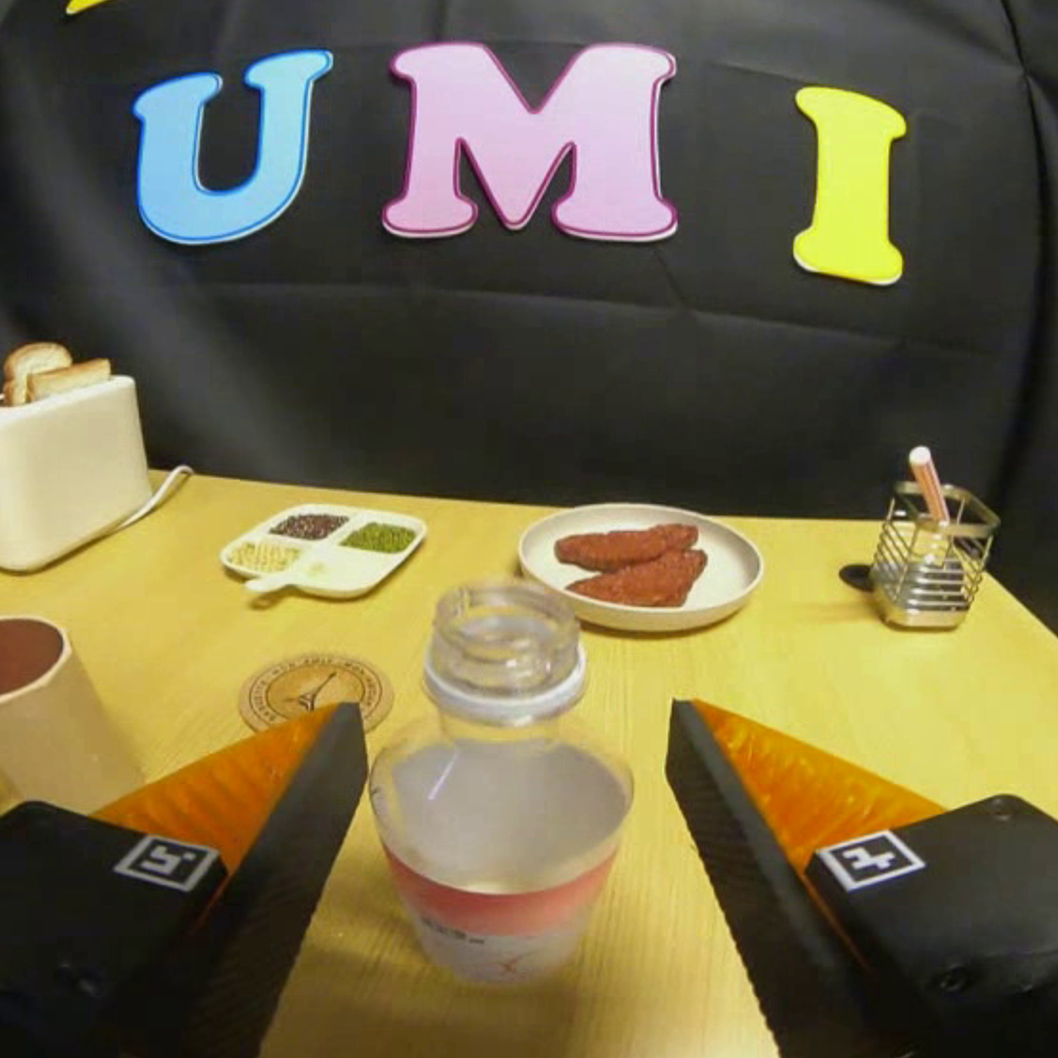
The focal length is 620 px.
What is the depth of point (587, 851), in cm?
11.2
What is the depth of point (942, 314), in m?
0.652
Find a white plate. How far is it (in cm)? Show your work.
Pixel: (729, 579)
Edge pixels: (522, 567), (762, 567)
Size in pixels = 762 − 522 = 240 px
Actual size ≈ 18.9 cm
Depth = focal length × actual size ÷ size in pixels = 620 × 18.9 ÷ 240 = 48.8 cm
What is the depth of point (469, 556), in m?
0.508
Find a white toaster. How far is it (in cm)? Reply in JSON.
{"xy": [44, 465], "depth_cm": 42.2}
